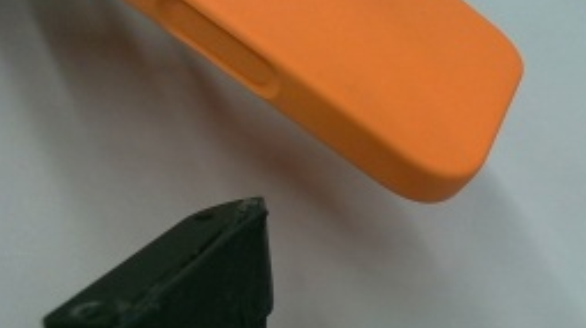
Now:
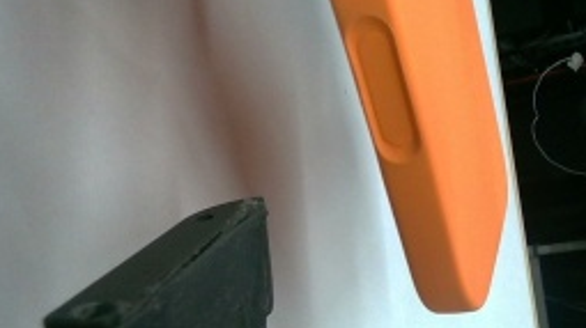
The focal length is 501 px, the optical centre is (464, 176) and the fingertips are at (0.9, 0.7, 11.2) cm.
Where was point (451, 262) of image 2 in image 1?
[394, 154]
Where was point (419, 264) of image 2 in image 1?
[369, 169]
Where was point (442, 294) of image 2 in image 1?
[405, 182]
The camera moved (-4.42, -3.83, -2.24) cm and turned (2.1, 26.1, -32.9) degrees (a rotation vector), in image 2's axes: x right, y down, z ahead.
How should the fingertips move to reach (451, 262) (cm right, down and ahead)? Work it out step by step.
Match in image 1: (394, 154)
Lens distortion: small
With the camera's turn undone = (394, 154) rotated by (-2.1, -26.1, 32.9) degrees = (165, 56)
Disparity in x = 165 − 451 = -286 px
Pixels from centre = 165 − 464 = -299 px
Depth = (focal length × move right − pixels from centre × move ahead) ÷ disparity = (501 × (-4.42) − (-299) × (-2.24)) ÷ (-286) = (-2214.42 − 669.76) ÷ (-286) = -2884.18 ÷ (-286) = 10.1 cm
Right of the camera = (x − centre x) × depth ÷ focal length = (451 − 464) × 10.1 ÷ 501 = -0.3 cm
Down from the camera = (y − centre y) × depth ÷ focal length = (262 − 176) × 10.1 ÷ 501 = 1.7 cm
Offset = (right, down, depth) − fingertips = (-0.3, 1.7, 10.1) − (0.9, 0.7, 11.2) = (-1.2, 1.0, -1.1) cm
If I closed now, would that point be between the fingertips? yes
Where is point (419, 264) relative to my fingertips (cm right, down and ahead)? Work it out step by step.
Match in image 1: (369, 169)
Lens distortion: small
With the camera's turn undone = (369, 169) rotated by (-2.1, -26.1, 32.9) degrees = (124, 52)
Disparity in x = 124 − 419 = -295 px
Pixels from centre = 124 − 464 = -340 px
Depth = (focal length × move right − pixels from centre × move ahead) ÷ disparity = (501 × (-4.42) − (-340) × (-2.24)) ÷ (-295) = (-2214.42 − 761.6) ÷ (-295) = -2976.02 ÷ (-295) = 10.1 cm
Right of the camera = (x − centre x) × depth ÷ focal length = (419 − 464) × 10.1 ÷ 501 = -0.9 cm
Down from the camera = (y − centre y) × depth ÷ focal length = (264 − 176) × 10.1 ÷ 501 = 1.8 cm
Offset = (right, down, depth) − fingertips = (-0.9, 1.8, 10.1) − (0.9, 0.7, 11.2) = (-1.8, 1.1, -1.1) cm
If I closed now, would that point be between the fingertips? yes
